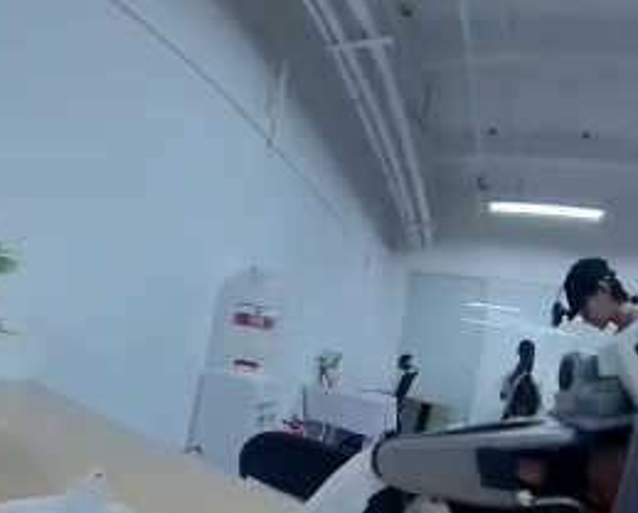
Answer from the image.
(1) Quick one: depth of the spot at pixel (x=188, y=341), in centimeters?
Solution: Its depth is about 146.8 cm.
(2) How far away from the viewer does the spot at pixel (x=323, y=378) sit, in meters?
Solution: 2.989 m, roughly.
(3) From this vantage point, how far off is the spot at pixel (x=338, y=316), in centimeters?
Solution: About 332.0 cm from the camera.
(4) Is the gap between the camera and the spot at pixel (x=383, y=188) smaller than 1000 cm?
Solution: yes
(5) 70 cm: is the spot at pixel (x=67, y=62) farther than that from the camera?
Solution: yes
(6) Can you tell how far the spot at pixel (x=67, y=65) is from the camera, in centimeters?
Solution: Its depth is about 93.6 cm.
